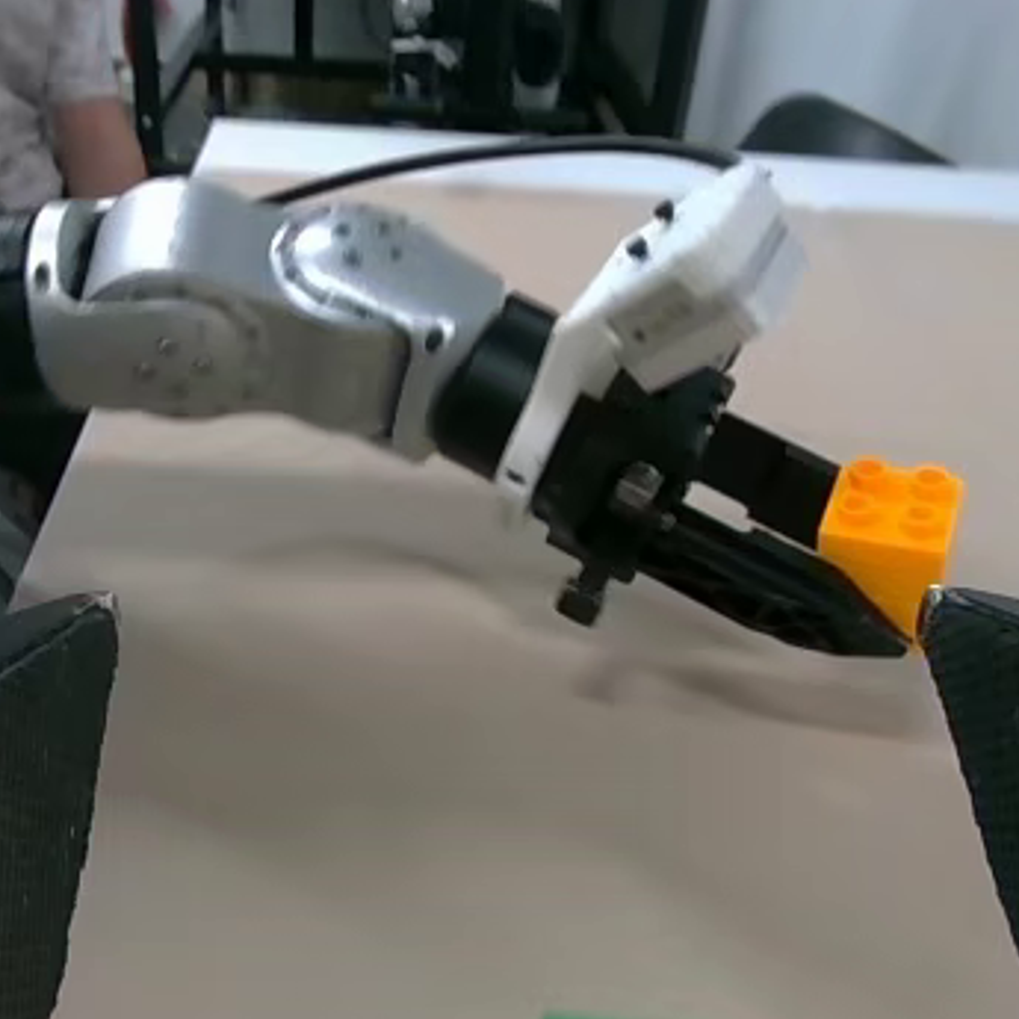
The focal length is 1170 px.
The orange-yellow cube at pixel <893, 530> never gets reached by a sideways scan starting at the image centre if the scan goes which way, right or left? Left
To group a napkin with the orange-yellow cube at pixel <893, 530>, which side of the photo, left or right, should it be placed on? Right
